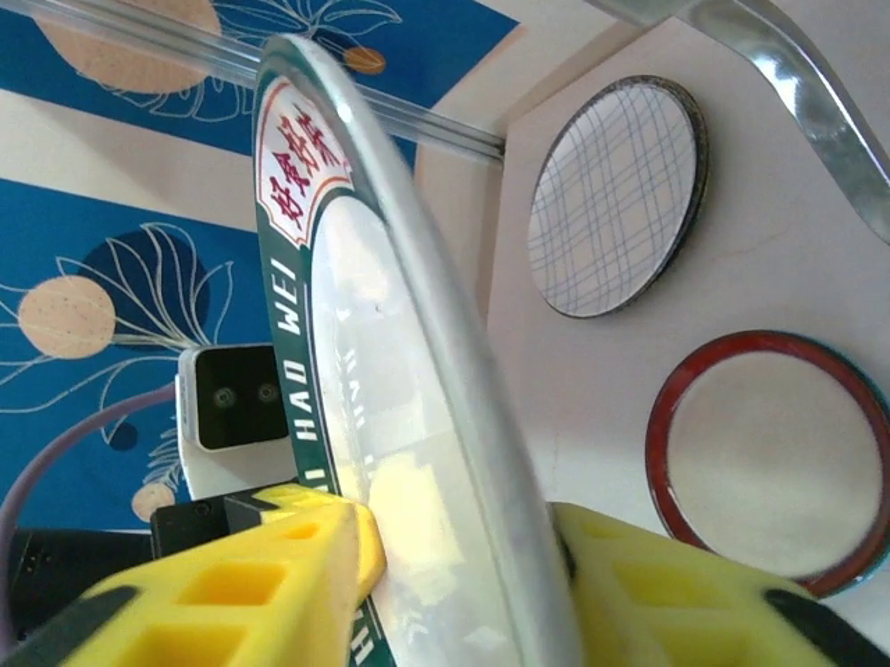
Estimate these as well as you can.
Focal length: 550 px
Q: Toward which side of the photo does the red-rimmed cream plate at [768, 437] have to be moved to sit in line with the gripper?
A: left
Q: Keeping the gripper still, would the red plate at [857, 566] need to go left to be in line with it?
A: yes
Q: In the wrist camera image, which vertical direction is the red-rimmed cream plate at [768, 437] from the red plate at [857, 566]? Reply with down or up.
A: up
